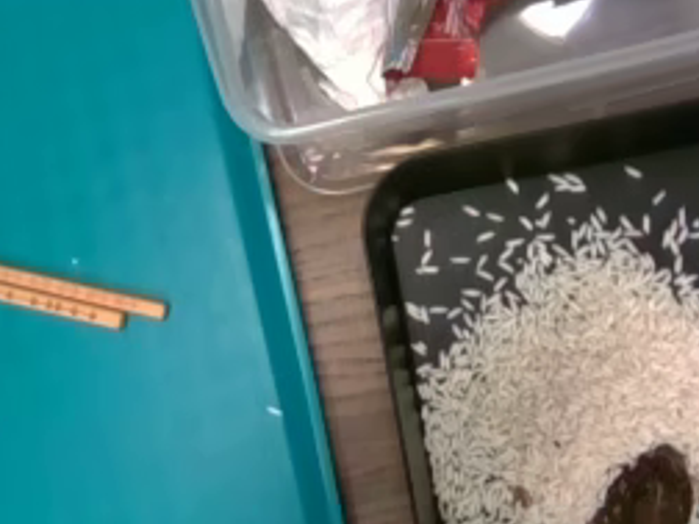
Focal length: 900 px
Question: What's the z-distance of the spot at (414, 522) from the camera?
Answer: approx. 352 mm

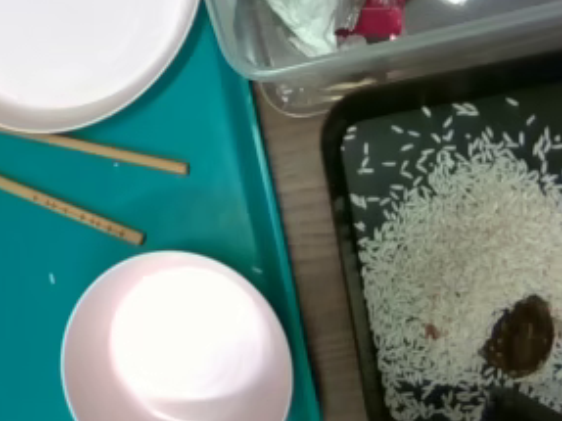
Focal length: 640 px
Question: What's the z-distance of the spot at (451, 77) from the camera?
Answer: approx. 340 mm

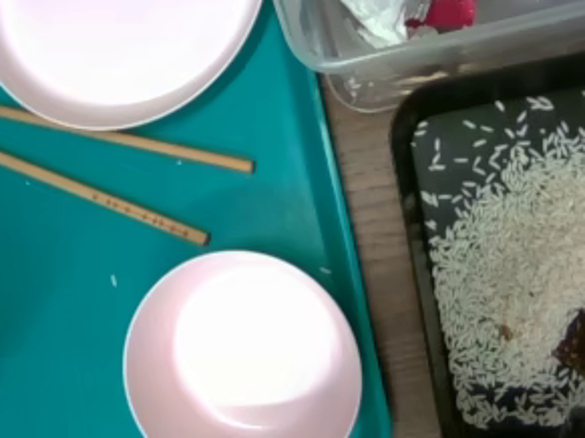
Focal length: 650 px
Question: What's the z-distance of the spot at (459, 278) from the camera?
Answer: approx. 341 mm

